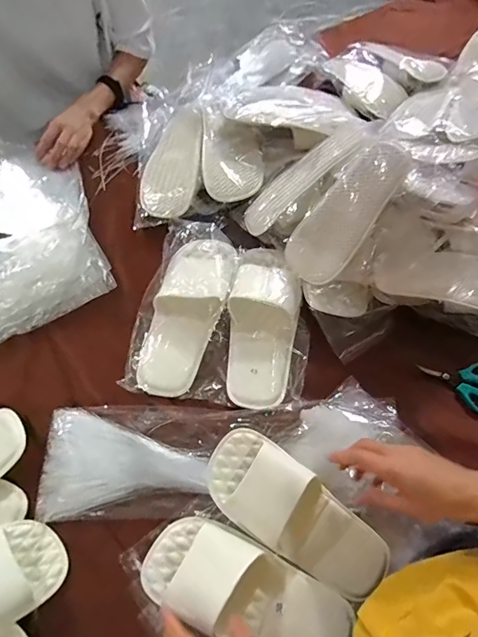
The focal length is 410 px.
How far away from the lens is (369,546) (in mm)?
476

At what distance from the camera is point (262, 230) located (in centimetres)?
66.2

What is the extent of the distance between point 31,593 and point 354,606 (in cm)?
36.2

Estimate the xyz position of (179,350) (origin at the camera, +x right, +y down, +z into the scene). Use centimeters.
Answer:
(-9.0, 4.8, 62.0)

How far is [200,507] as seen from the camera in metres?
0.516

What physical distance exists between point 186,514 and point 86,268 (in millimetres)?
407

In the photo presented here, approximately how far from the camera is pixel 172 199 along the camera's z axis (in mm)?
719

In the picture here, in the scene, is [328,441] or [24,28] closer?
[328,441]

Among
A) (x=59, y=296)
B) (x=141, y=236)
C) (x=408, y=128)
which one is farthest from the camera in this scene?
(x=141, y=236)

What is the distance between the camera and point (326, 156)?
652 mm

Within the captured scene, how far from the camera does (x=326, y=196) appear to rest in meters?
0.606

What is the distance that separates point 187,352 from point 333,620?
0.382 meters

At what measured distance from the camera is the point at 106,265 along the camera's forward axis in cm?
69.3

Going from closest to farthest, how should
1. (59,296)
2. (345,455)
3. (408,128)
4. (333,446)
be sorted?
1. (345,455)
2. (333,446)
3. (408,128)
4. (59,296)

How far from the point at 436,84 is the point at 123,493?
0.947 meters

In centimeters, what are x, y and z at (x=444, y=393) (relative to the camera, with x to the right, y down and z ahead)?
(30.1, 11.0, 58.0)

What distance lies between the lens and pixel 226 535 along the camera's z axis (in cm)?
48.7

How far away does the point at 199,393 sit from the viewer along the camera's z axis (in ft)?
1.945

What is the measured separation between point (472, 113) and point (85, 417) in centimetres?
84.1

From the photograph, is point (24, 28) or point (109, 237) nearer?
point (109, 237)

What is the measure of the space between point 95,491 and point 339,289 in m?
0.442

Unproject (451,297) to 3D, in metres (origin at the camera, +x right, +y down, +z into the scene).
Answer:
(0.317, -0.031, 0.594)

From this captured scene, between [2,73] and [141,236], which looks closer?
[141,236]
